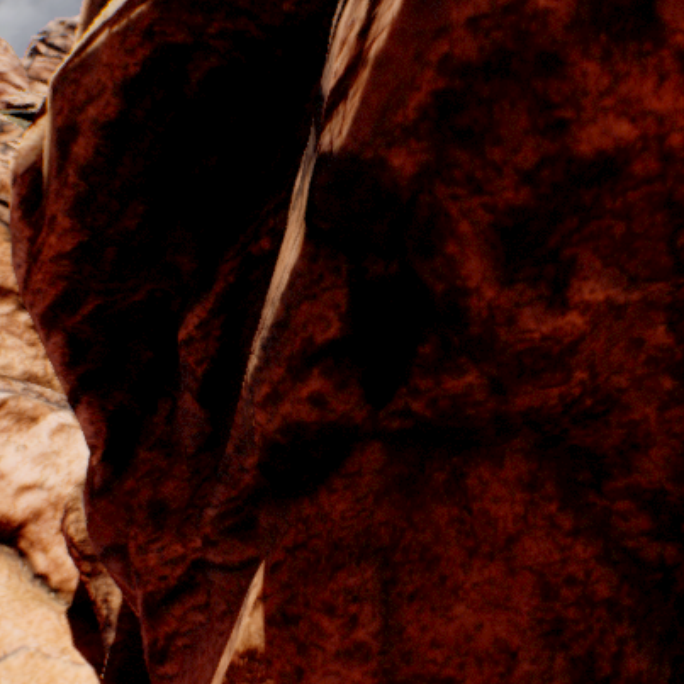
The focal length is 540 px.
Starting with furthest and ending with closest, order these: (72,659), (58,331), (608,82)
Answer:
(72,659), (58,331), (608,82)

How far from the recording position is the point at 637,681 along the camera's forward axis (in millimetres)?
2989

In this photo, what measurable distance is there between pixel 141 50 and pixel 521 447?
3964 mm

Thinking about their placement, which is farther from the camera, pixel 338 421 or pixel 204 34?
pixel 204 34

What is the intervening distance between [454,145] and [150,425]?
570cm

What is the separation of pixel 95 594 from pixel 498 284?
10755 mm

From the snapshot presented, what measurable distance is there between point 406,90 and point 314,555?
245 centimetres

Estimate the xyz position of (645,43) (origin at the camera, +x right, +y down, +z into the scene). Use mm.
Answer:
(1243, -1201, 2281)

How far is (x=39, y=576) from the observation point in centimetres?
1274

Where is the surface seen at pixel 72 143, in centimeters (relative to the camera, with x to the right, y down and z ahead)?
(-229, -166, 493)

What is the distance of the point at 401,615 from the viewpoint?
2934 mm

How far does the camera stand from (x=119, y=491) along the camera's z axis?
284 inches

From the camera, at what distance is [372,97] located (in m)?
2.44

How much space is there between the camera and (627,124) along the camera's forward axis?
7.67ft

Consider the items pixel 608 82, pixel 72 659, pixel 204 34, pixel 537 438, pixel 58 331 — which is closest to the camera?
pixel 608 82

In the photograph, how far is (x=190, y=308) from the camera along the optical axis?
16.2ft

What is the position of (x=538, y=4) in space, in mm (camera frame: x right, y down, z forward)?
(767, -1287, 2195)

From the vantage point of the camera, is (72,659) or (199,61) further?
(72,659)

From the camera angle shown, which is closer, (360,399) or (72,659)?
(360,399)

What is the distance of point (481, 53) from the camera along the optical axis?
7.44 feet

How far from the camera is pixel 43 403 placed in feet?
51.5

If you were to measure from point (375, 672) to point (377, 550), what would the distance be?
686 mm

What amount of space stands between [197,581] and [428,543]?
308cm
